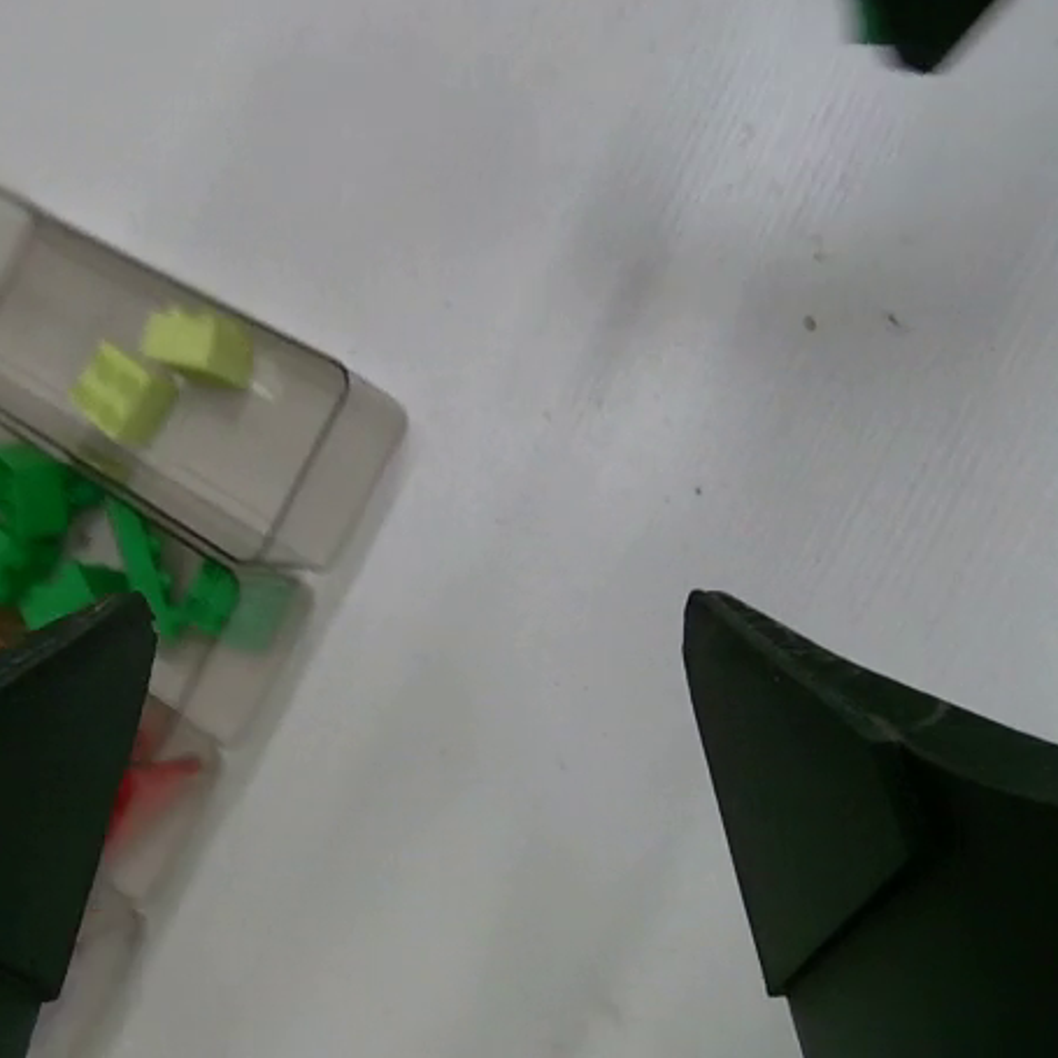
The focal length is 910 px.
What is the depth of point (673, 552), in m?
0.326
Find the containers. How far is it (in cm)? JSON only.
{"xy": [329, 459], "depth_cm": 32.1}
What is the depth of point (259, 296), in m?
0.391
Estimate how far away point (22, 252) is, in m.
0.434
